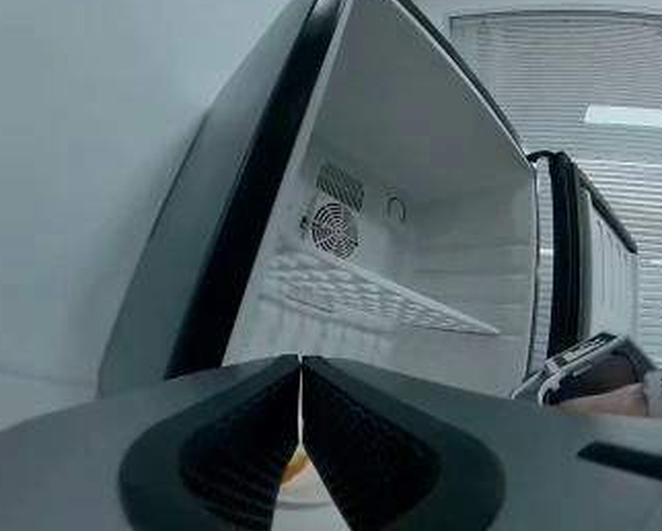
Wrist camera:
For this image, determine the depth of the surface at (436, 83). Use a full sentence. In camera coordinates, the surface at (436, 83) has a depth of 0.297 metres.
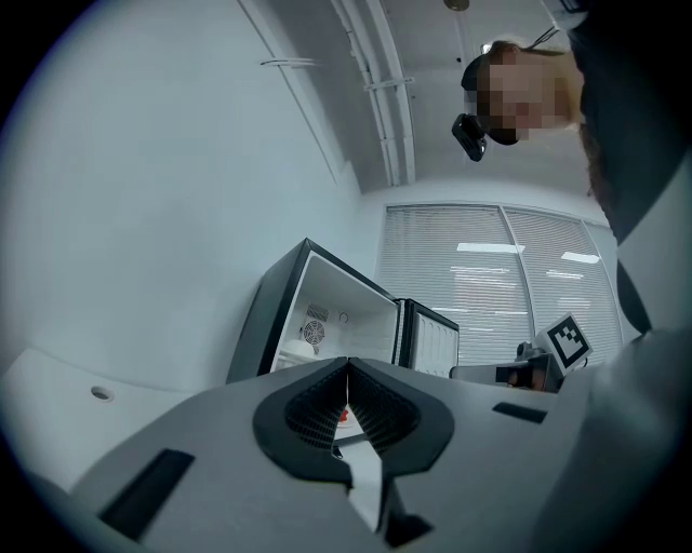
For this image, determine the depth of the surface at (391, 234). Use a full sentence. In camera coordinates, the surface at (391, 234) has a depth of 1.359 metres.
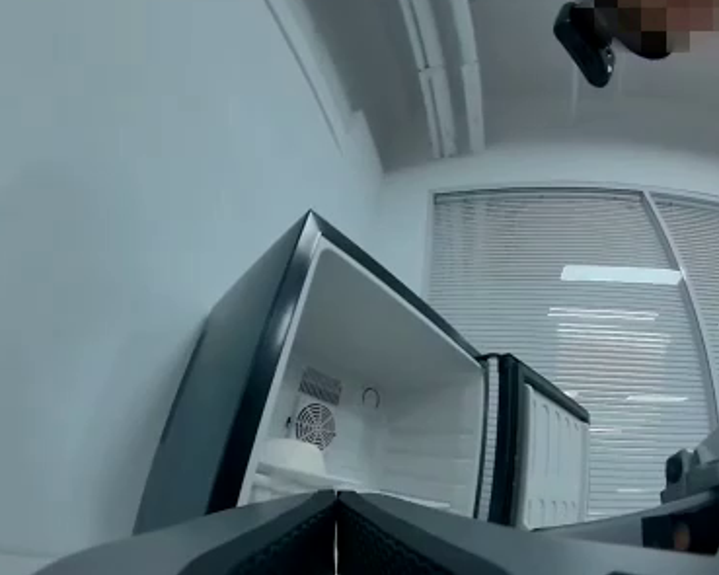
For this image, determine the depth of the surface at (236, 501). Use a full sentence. In camera coordinates, the surface at (236, 501) has a depth of 0.161 metres.
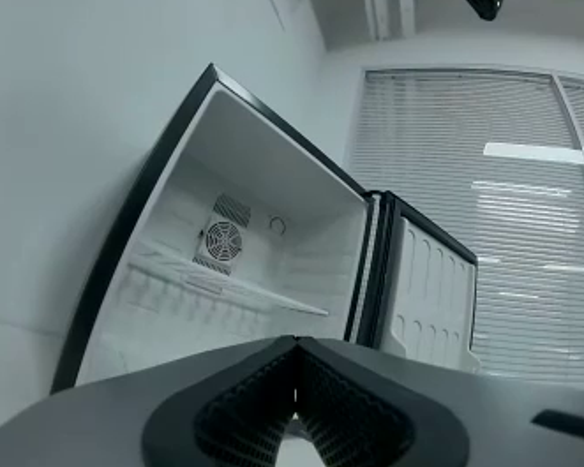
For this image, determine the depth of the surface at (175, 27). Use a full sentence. In camera coordinates, the surface at (175, 27) has a depth of 0.574 metres.
